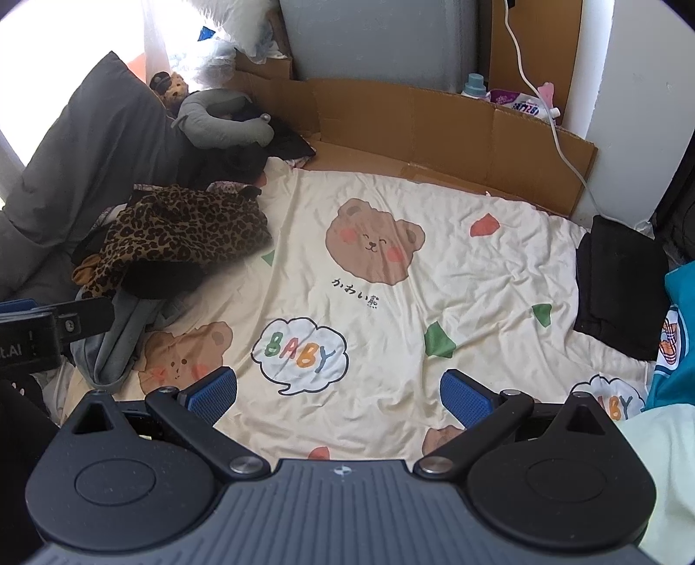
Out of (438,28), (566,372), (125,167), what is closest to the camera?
(566,372)

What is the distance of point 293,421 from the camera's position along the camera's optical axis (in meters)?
0.490

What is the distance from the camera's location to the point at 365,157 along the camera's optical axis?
86.1cm

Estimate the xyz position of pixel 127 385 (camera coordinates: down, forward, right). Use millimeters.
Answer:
(188, 542, -449)

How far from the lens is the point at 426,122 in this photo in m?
0.695

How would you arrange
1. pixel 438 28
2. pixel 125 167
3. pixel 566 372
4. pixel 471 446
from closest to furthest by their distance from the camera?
pixel 471 446 → pixel 566 372 → pixel 438 28 → pixel 125 167

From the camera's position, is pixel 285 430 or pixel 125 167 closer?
pixel 285 430

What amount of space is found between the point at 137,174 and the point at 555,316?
1.020 metres

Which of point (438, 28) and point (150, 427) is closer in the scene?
point (150, 427)

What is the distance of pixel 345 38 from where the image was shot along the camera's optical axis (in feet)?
2.063

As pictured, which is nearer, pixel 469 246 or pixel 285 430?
pixel 285 430

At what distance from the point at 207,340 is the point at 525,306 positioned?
0.609 meters

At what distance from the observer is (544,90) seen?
550 mm

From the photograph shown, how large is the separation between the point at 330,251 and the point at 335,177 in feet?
0.796

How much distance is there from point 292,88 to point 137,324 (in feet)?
2.443

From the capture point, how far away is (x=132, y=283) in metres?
0.550

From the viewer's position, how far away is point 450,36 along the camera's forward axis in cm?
53.8

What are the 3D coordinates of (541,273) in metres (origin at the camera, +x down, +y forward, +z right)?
(-0.042, 0.562, 0.392)

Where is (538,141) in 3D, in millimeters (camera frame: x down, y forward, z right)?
(-325, 546, 413)

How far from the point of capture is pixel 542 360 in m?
0.473

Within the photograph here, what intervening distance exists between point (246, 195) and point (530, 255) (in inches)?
25.77

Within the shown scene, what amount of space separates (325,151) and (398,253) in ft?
1.515

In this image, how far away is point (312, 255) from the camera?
0.669 m
